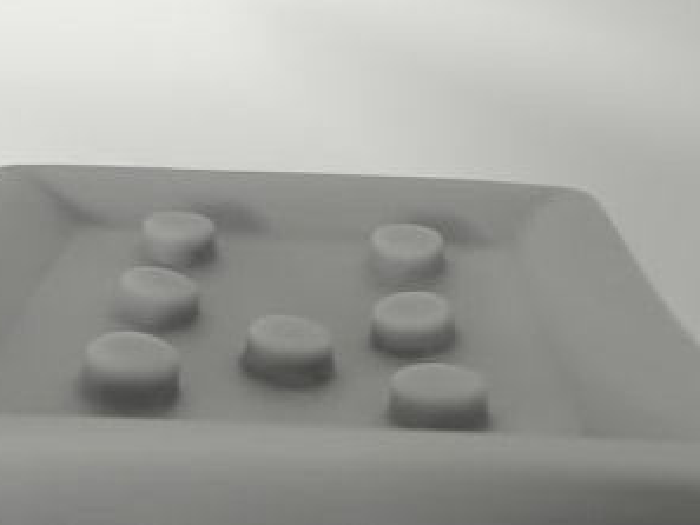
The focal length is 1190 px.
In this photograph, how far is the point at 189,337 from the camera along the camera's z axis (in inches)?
3.30

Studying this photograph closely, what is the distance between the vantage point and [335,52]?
0.760 feet

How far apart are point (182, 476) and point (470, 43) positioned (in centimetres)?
17.6

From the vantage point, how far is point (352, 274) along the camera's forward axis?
0.095 m

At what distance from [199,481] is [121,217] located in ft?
0.126

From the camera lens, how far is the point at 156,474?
68 mm

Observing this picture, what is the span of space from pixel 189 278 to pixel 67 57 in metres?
0.149

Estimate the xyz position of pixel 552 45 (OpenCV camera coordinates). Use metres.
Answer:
(0.039, -0.042, 0.233)

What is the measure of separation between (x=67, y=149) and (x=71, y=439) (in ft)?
0.574

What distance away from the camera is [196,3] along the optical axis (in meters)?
0.227

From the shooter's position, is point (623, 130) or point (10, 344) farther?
point (623, 130)

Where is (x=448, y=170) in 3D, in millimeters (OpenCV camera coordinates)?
(20, -18, 240)

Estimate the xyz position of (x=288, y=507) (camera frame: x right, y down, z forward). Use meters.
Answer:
(-0.004, 0.014, 0.069)

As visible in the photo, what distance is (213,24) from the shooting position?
229 mm

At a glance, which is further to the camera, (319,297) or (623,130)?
(623,130)

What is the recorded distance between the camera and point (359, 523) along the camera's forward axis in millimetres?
69

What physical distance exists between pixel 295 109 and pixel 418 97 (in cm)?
2.4

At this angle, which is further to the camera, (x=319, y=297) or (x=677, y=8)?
(x=677, y=8)

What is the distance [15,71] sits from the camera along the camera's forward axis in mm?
229

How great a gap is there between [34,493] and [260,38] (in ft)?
0.564

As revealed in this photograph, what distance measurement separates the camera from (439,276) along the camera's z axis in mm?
96
